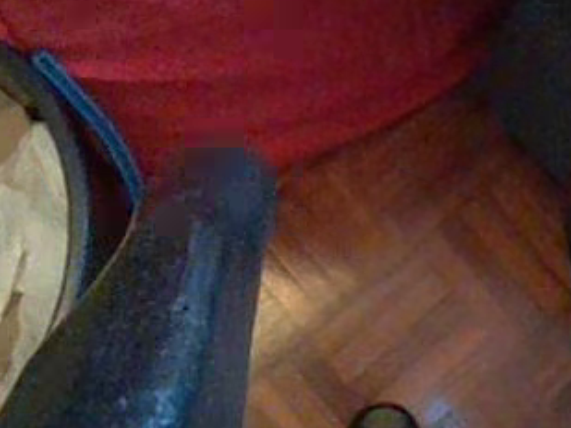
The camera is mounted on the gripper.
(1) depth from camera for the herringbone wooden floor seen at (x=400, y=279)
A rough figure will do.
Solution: The depth is 0.66m.
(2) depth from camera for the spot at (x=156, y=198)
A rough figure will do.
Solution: The depth is 0.08m.
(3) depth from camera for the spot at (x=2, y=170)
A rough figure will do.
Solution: The depth is 0.51m.
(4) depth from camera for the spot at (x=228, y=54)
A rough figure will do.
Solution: The depth is 0.44m.
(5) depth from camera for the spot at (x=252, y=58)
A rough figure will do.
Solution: The depth is 0.45m.
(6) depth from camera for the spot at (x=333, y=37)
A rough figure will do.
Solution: The depth is 0.48m.
